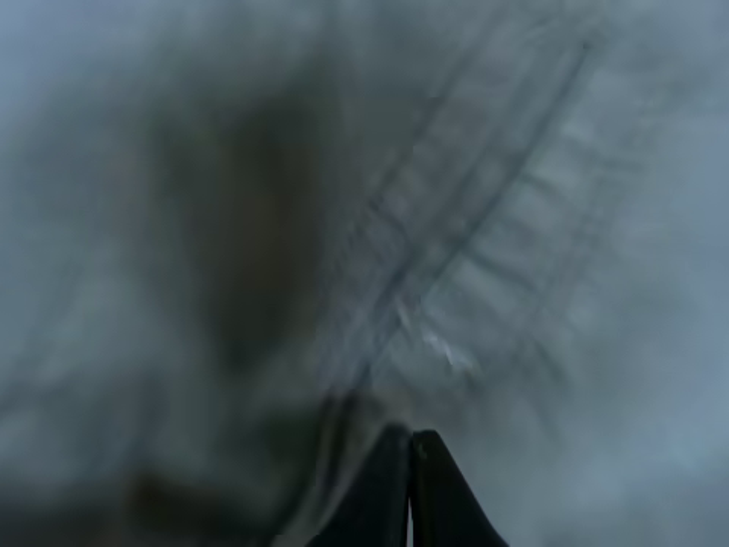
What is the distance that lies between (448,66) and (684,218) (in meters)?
0.101

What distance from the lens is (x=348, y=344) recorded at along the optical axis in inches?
6.54

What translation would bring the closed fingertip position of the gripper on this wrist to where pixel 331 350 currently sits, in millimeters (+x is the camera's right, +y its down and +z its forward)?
(-19, -9, 71)

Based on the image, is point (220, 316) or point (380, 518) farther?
point (220, 316)

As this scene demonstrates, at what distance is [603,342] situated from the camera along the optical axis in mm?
169

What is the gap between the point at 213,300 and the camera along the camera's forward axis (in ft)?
0.542

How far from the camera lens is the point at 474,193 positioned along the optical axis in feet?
0.557

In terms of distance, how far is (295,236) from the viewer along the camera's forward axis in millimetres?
166

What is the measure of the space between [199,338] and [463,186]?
101 millimetres

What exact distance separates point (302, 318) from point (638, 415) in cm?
12.4

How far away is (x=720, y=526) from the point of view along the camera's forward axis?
167mm

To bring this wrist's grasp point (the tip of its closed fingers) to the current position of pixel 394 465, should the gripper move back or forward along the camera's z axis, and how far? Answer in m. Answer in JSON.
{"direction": "back", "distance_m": 0.019}

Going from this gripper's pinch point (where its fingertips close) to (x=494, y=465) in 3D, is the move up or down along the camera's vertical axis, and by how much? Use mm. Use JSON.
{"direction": "down", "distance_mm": 33}

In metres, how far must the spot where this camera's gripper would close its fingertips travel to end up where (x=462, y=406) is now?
0.079

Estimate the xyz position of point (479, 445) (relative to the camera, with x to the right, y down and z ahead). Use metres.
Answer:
(0.040, 0.060, 0.169)

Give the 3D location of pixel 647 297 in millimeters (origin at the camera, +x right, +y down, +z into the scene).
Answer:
(102, 9, 168)

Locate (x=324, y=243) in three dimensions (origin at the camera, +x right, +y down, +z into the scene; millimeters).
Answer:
(-13, -10, 166)

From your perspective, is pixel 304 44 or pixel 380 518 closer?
pixel 380 518

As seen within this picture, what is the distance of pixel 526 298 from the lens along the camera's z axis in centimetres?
17.0

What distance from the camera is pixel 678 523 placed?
168 mm

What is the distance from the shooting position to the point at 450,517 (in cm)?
5.9

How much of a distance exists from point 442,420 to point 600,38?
14.7cm

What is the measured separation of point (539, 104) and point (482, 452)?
12.4cm

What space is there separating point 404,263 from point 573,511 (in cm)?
10.7
